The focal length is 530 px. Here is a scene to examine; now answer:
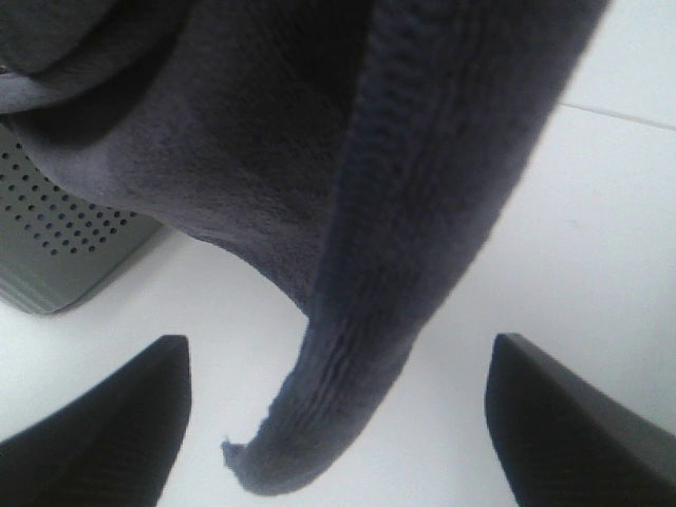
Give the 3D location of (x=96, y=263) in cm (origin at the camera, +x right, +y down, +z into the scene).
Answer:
(-18.7, 2.2, 41.3)

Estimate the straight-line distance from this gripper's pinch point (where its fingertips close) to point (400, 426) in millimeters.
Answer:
202

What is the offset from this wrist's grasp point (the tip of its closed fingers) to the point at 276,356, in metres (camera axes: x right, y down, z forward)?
(-0.040, 0.047, 0.220)

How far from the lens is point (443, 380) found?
0.31 m

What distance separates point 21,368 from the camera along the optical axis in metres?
0.37

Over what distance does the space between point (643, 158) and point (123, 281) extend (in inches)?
15.31

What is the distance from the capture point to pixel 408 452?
0.967ft

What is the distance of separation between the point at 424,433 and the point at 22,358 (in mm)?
279

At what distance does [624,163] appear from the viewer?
14.92 inches

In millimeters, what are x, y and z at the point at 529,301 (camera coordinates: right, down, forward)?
(120, 41, 332)

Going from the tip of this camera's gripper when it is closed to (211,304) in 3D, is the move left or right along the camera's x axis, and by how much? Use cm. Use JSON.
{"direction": "left", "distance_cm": 8.8}

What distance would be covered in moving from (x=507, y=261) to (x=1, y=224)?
0.34 m

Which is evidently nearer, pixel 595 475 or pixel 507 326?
pixel 595 475

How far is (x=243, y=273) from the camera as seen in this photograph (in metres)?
0.38

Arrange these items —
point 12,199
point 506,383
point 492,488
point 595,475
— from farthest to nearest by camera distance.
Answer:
point 12,199 > point 492,488 > point 506,383 > point 595,475

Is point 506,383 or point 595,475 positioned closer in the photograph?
point 595,475

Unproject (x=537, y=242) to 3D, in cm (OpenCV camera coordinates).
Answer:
(13.3, 0.5, 35.4)

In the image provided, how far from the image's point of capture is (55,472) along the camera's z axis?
0.07 meters

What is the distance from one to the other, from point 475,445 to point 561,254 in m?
0.14

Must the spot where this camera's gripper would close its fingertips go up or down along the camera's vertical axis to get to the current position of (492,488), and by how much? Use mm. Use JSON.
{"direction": "down", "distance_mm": 101}

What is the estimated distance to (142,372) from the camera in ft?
0.32

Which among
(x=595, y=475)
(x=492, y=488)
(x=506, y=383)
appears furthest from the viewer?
(x=492, y=488)

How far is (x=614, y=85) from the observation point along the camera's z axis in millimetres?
422

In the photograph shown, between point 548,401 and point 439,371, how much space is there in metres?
0.23

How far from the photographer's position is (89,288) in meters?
0.41

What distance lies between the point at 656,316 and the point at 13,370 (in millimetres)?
417

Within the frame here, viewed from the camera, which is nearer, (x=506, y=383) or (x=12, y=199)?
(x=506, y=383)
